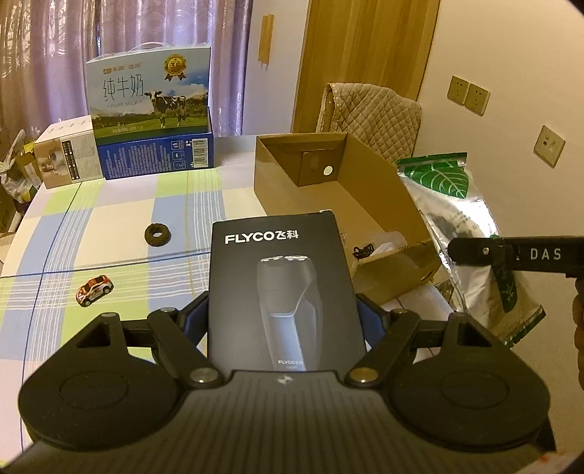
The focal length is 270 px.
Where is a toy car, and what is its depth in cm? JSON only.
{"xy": [94, 289], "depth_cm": 32.6}
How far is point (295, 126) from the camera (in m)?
0.835
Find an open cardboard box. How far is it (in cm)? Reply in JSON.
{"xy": [369, 189], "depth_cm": 54.2}
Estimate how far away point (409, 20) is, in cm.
64.9
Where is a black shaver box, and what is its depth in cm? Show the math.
Location: (281, 288)
Edge pixels: (209, 292), (354, 294)
Size in pixels = sqrt((354 - 209)**2 + (294 - 292)**2) = 145 px
True size ~ 7.4 cm
Distance from the camera = focal length * true size / size in pixels = 270 * 7.4 / 145 = 13.8 cm
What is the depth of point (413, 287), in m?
0.407
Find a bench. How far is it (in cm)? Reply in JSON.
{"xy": [110, 215], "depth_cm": 46.5}
